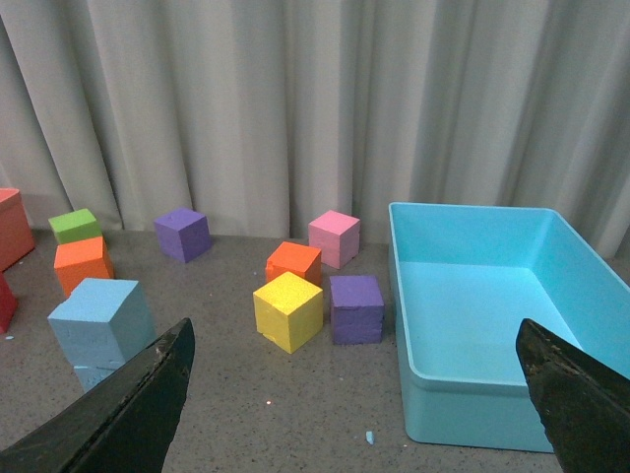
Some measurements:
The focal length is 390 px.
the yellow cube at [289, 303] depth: 45 centimeters
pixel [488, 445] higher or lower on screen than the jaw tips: Lower
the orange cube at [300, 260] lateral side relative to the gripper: Left
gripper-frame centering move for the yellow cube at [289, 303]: 4 centimeters left; 22 centimeters down
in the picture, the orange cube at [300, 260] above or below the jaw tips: Above
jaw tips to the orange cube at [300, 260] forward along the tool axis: 36 centimeters
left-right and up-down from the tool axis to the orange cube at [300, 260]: 3 centimeters left; 21 centimeters down
